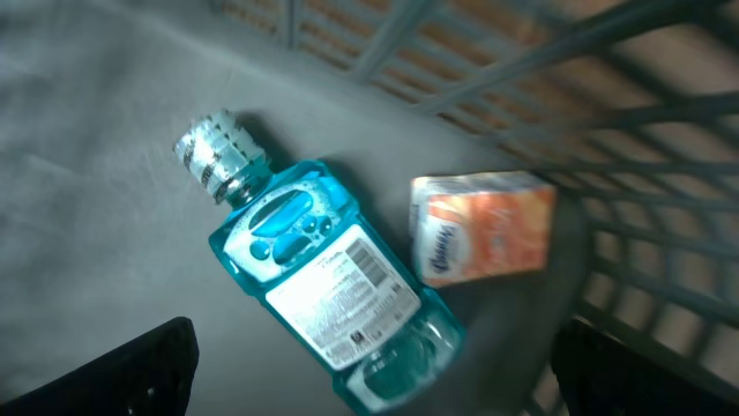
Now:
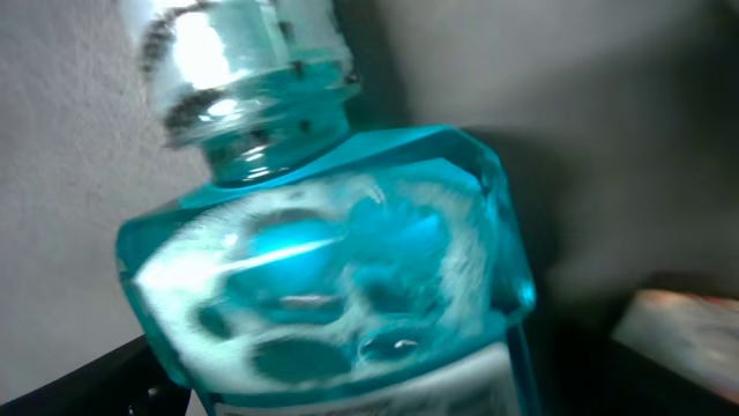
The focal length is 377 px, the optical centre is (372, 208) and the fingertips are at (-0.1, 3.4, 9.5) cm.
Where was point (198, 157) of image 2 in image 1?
[227, 204]
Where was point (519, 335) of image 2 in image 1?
[361, 218]
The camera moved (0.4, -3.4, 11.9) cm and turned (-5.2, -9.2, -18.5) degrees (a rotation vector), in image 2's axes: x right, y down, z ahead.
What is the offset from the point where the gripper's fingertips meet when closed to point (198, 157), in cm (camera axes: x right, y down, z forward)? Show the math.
In image 1: (227, 204)
Lens distortion: small
Without the rotation = (227, 204) rotated by (5.2, 9.2, 18.5) degrees = (305, 136)
Disparity in x = 305 − 198 = 107 px
Pixels from centre = 305 − 372 = -67 px
Depth = (focal length × move right − pixels from centre × move ahead) ÷ disparity = (377 × 0.4 − (-67) × 11.9) ÷ 107 = (150.8 − (-797.3)) ÷ 107 = 948.1 ÷ 107 = 8.9 cm
Right of the camera = (x − centre x) × depth ÷ focal length = (198 − 372) × 8.9 ÷ 377 = -4.1 cm
Down from the camera = (y − centre y) × depth ÷ focal length = (157 − 208) × 8.9 ÷ 377 = -1.2 cm
From the fingertips = (right, down, depth) − fingertips = (-4.1, -1.2, 8.9) − (-0.1, 3.4, 9.5) = (-4.0, -4.6, -0.6) cm
Would closing now pinch that exact spot? no
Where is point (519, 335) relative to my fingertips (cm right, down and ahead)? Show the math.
In image 1: (361, 218)
Lens distortion: small
Without the rotation = (361, 218) rotated by (5.2, 9.2, 18.5) degrees = (424, 190)
Disparity in y = 190 − 335 = -145 px
Pixels from centre = 190 − 208 = -18 px
Depth = (focal length × move down − pixels from centre × move ahead) ÷ disparity = (377 × (-3.4) − (-18) × 11.9) ÷ (-145) = (-1281.8 − (-214.2)) ÷ (-145) = -1067.6 ÷ (-145) = 7.4 cm
Right of the camera = (x − centre x) × depth ÷ focal length = (519 − 372) × 7.4 ÷ 377 = 2.9 cm
Down from the camera = (y − centre y) × depth ÷ focal length = (335 − 208) × 7.4 ÷ 377 = 2.5 cm
From the fingertips = (right, down, depth) − fingertips = (2.9, 2.5, 7.4) − (-0.1, 3.4, 9.5) = (3.0, -0.9, -2.1) cm
Would closing now pinch that exact spot? maybe
